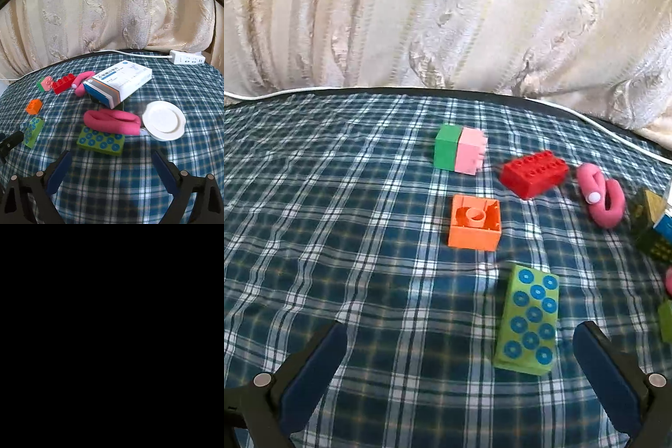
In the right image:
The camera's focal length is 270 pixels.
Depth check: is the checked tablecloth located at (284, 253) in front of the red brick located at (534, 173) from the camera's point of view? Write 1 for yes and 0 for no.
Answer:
1
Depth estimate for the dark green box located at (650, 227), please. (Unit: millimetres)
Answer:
approx. 175 millimetres
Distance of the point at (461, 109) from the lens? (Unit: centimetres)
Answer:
approx. 34.4 centimetres
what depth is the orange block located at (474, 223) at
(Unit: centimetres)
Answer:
approx. 16.8 centimetres
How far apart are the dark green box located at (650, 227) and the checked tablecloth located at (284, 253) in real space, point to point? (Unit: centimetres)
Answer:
approx. 28.0 centimetres
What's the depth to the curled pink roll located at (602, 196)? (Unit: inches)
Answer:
approx. 8.3 inches
